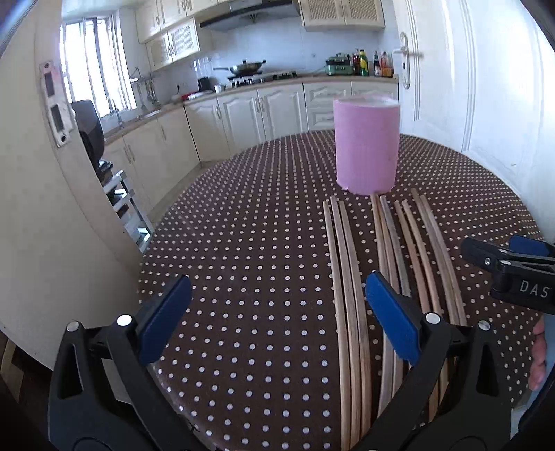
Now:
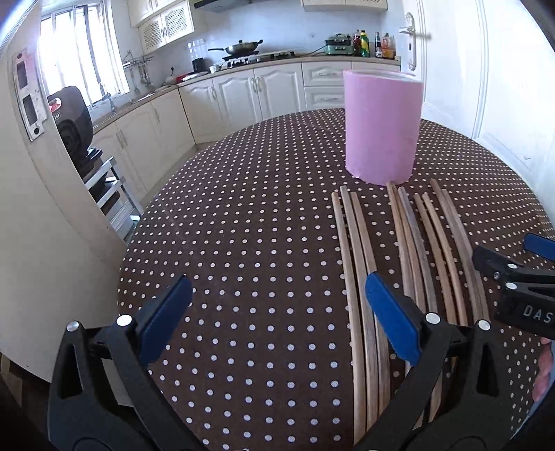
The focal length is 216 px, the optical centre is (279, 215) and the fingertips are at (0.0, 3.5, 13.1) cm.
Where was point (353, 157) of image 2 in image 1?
[342, 172]
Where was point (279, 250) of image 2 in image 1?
[278, 255]
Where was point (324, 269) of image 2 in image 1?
[316, 270]
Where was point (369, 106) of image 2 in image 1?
[354, 130]
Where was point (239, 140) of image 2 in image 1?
[245, 160]
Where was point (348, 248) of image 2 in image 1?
[335, 247]
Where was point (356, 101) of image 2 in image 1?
[344, 125]
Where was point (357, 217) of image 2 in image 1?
[343, 221]
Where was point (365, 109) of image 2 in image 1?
[351, 132]
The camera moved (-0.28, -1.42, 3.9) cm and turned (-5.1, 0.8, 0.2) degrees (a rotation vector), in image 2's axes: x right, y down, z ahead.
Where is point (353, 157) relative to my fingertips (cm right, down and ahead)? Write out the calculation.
Match in image 1: (342, 172)
Lens distortion: too large to triangulate
Estimated depth: about 20.1 cm
Right of the camera: about 7.4 cm
Down from the camera: about -5.8 cm
Offset = (right, down, depth) - fingertips = (7.4, -5.8, 20.1) - (0.0, 3.5, 13.1) = (7.4, -9.3, 7.0) cm
Would closing now pinch that exact spot? no
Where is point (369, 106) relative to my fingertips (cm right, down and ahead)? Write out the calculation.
Match in image 1: (354, 130)
Lens distortion: too large to triangulate
Estimated depth: about 15.3 cm
Right of the camera: about 7.5 cm
Down from the camera: about -9.1 cm
Offset = (right, down, depth) - fingertips = (7.5, -9.1, 15.3) - (0.0, 3.5, 13.1) = (7.5, -12.6, 2.2) cm
Would closing now pinch that exact spot? no
